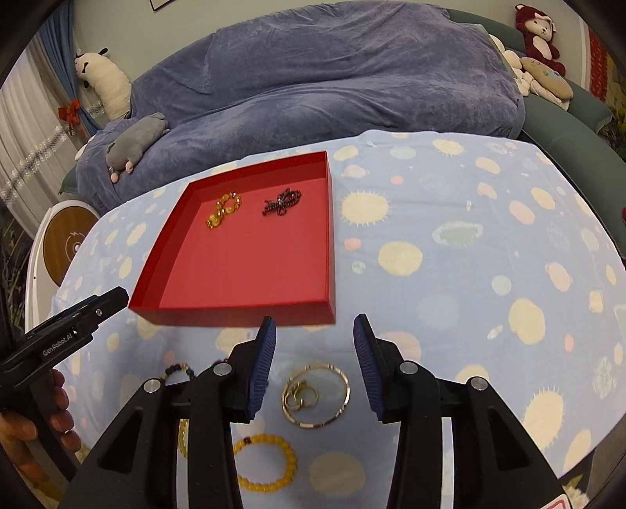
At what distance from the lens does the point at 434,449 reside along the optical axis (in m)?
0.04

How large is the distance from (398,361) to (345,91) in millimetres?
974

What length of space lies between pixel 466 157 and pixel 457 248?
22.1 centimetres

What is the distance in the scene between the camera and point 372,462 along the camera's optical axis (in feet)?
0.46

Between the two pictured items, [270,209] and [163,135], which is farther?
[163,135]

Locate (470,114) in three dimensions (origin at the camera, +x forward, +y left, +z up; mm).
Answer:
(671, -611, 585)

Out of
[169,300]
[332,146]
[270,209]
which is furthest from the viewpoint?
[332,146]

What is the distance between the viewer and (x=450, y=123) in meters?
0.71

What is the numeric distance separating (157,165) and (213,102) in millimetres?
510

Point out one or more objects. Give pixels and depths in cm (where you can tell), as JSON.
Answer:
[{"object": "whole sofa", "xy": [567, 118]}, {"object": "light blue cloth", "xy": [470, 255], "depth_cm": 23.1}]

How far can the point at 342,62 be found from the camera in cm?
85.8

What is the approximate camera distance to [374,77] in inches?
33.71

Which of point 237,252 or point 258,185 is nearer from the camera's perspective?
point 237,252

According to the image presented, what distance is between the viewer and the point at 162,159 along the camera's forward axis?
84.6 cm

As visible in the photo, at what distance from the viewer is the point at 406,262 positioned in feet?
0.80

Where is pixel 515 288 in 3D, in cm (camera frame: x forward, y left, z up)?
(19.3, -21.6, -2.7)

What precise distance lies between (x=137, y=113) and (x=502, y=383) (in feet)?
6.64

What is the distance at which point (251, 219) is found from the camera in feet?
1.11
